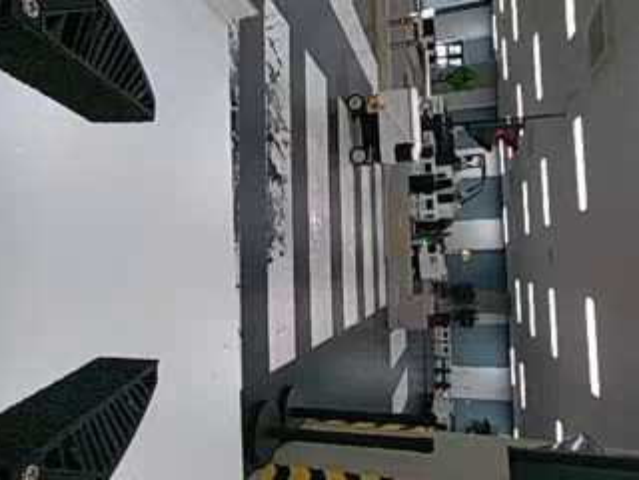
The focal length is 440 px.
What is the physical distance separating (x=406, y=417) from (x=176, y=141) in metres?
2.353

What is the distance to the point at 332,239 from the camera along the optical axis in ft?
12.405

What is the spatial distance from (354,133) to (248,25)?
2531 millimetres

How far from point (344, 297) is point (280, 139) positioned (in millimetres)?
1820

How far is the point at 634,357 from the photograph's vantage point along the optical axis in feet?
14.020

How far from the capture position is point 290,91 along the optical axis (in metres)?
2.926

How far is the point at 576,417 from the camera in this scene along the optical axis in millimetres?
6420

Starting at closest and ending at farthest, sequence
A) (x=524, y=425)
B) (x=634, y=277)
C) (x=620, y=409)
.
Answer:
(x=634, y=277) < (x=620, y=409) < (x=524, y=425)

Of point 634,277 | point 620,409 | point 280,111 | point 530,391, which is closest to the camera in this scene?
point 280,111

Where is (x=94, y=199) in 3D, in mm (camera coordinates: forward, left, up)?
(367, 191, 35)

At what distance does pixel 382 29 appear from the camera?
6642 mm

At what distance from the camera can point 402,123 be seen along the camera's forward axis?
4326 millimetres

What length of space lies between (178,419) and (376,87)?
638.3cm

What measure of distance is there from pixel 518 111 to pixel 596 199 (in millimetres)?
5433

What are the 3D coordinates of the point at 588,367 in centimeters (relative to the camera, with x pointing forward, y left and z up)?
(577.2, -358.8, -169.7)

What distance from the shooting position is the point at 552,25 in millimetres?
7009

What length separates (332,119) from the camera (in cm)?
394.5

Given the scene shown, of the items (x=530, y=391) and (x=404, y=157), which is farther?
(x=530, y=391)

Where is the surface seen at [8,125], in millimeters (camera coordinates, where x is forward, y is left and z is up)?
(298, 216, 80)

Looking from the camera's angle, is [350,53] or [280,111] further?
[350,53]

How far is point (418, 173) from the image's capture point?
29.208 ft

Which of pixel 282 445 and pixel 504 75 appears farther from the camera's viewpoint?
pixel 504 75

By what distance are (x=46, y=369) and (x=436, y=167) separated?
976.0 cm
